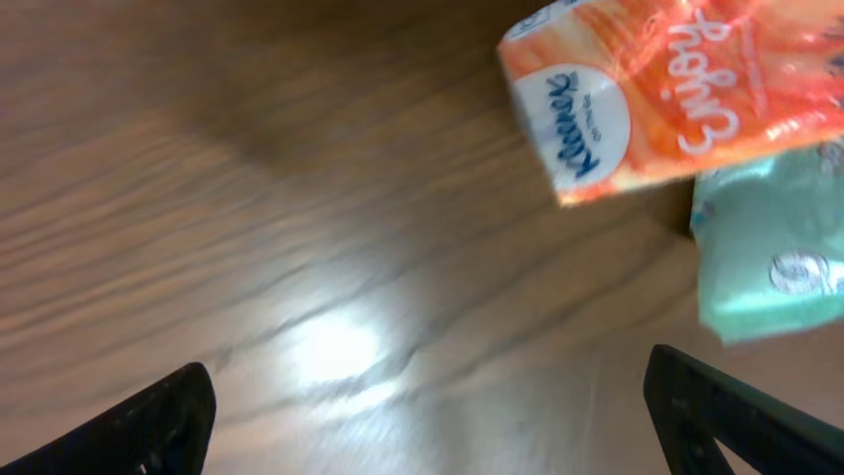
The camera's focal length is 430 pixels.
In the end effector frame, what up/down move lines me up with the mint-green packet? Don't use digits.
Up: one inch.
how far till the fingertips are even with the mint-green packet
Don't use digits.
Two inches.
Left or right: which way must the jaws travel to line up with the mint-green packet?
Right.
